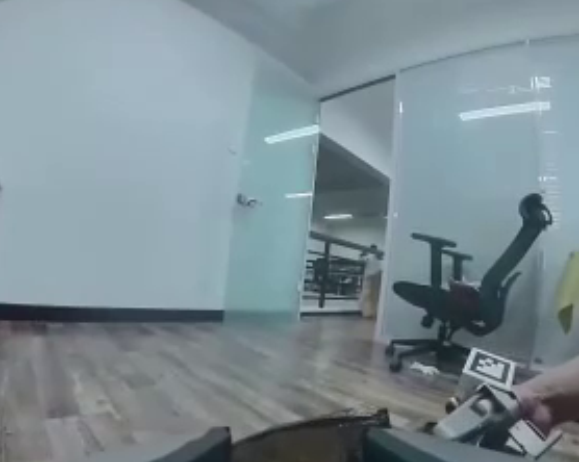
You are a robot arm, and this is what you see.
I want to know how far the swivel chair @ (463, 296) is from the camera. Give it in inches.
59.5
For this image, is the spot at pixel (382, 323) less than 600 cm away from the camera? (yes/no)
yes
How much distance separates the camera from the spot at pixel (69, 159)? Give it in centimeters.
176.4
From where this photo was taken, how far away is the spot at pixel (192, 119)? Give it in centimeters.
237.5
